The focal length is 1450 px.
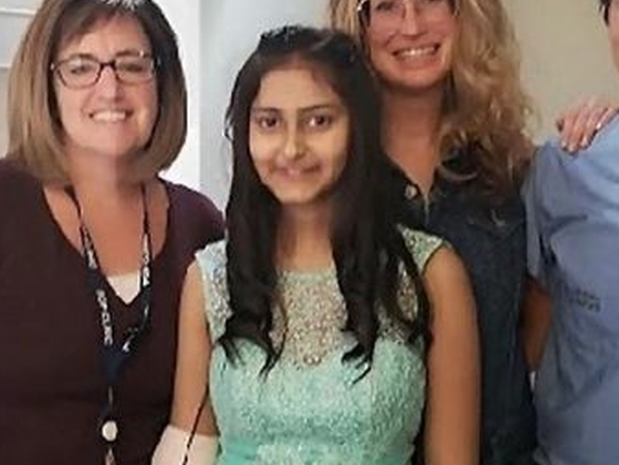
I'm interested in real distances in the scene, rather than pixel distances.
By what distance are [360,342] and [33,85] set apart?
511 mm

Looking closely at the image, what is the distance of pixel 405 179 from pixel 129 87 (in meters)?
0.35

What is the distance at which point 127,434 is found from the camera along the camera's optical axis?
1.74 metres

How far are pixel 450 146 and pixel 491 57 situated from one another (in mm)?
124

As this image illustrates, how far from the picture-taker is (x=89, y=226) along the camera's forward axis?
176cm

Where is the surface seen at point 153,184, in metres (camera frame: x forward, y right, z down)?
(1.86, -0.20, -0.06)

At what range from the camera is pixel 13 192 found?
1.73 m

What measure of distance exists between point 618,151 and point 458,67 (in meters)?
0.25

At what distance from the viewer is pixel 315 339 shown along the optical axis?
160cm

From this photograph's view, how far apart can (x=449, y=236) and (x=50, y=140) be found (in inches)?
19.5

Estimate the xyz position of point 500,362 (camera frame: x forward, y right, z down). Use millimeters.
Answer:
(1774, 235, 160)

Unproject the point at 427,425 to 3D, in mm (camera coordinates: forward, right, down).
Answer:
(1603, 131, 215)

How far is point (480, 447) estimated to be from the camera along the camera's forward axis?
1750 millimetres

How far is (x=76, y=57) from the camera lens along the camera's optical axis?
1.73m

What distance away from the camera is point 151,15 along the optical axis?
1778 mm

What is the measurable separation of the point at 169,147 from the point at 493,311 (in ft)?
1.48

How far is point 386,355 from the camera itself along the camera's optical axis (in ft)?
5.16

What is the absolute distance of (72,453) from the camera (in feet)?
5.60
